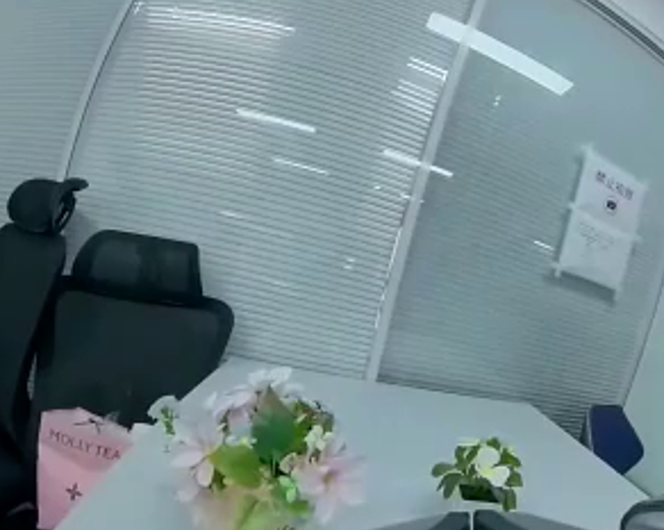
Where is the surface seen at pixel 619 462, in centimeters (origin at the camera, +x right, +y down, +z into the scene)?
(95.6, 66.8, 75.8)

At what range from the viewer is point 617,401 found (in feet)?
3.222

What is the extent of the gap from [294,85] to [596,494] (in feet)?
4.318

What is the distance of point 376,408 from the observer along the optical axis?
2.632 feet

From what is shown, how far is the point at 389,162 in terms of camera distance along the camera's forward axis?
1045 mm

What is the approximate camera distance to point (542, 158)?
102.5 cm

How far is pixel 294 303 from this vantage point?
1046mm

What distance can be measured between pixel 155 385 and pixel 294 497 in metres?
0.677

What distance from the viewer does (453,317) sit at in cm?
102.9

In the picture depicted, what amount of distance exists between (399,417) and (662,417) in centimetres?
145.9

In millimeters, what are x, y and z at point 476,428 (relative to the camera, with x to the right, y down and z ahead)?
(338, 403, 728)

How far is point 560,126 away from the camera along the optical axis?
3.353 feet

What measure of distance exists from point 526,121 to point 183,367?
1249mm

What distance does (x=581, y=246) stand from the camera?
1003mm

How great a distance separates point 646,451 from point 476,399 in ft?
3.697

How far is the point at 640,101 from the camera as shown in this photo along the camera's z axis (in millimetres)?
1004

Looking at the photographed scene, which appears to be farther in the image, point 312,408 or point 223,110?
point 223,110

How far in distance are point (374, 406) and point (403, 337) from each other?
0.944 ft

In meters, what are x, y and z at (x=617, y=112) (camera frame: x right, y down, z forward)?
(1.006, -0.669, 1.010)

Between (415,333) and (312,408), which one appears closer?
(312,408)
